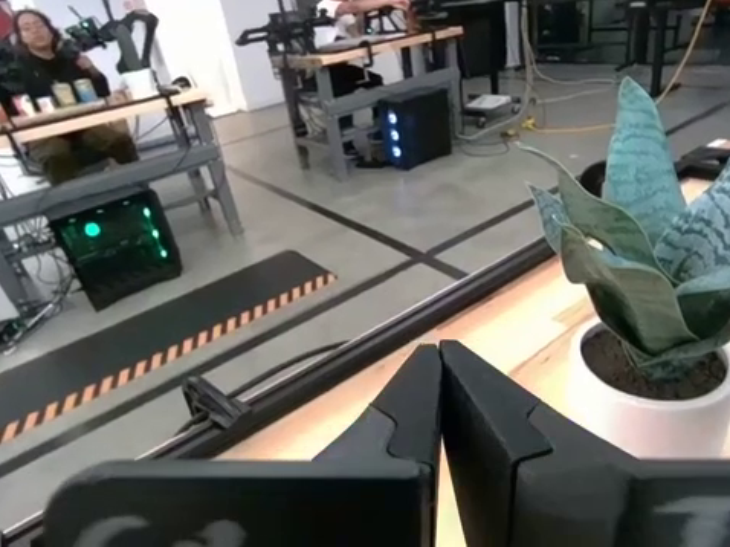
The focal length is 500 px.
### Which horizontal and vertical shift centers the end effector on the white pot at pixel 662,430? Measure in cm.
right 14.6 centimeters and down 12.3 centimeters

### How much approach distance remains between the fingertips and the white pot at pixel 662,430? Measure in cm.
13.9 centimeters

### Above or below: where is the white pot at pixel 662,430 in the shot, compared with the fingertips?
below

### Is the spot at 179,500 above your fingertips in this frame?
no

